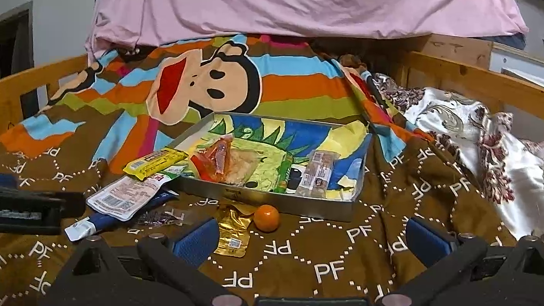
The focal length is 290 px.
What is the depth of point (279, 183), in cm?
45.8
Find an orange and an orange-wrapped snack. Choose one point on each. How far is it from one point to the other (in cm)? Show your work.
Orange: at (267, 220), depth ≈ 34.9 cm
Orange-wrapped snack: at (211, 162), depth ≈ 43.1 cm
Offset across the image ≈ 12.1 cm
Depth offset = 43.1 - 34.9 = 8.2 cm
Distance = √(offset across the image² + depth offset²) = √(12.1² + 8.2²) = 14.6 cm
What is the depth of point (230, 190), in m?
0.395
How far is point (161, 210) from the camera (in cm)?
35.1
